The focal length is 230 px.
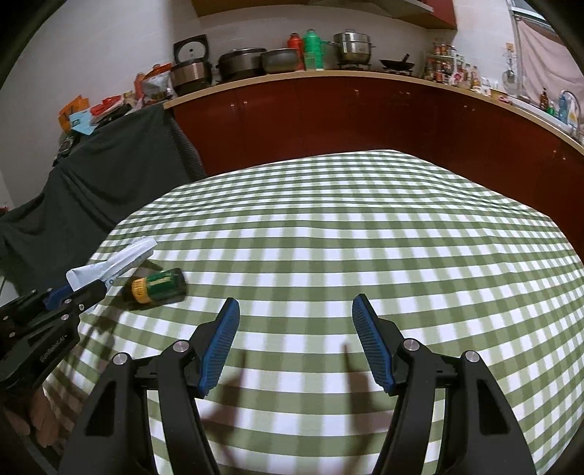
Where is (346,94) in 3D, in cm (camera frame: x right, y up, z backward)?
(29.9, 88.0, -106.9)

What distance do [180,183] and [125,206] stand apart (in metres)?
0.400

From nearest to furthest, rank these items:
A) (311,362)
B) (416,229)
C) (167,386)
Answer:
1. (167,386)
2. (311,362)
3. (416,229)

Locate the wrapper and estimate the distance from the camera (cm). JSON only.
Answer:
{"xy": [117, 265], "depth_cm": 15.2}

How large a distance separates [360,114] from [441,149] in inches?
30.53

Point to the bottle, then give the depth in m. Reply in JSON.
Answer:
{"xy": [159, 285], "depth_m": 0.164}

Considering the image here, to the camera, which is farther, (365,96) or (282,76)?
(365,96)

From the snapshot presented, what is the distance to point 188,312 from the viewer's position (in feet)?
0.543

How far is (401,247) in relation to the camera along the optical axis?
19.5 cm

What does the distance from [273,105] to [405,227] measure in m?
1.120

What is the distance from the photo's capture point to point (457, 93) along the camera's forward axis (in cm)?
98.0

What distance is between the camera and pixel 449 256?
0.178 metres

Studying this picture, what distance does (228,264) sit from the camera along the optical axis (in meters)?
0.201

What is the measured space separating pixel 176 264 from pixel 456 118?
1.795 m

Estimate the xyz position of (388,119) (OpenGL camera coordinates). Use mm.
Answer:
(616, 827, -1211)

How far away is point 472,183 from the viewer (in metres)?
0.310

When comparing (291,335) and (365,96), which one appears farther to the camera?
(365,96)

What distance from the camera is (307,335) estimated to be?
14.4 cm

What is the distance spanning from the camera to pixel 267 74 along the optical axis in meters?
1.027
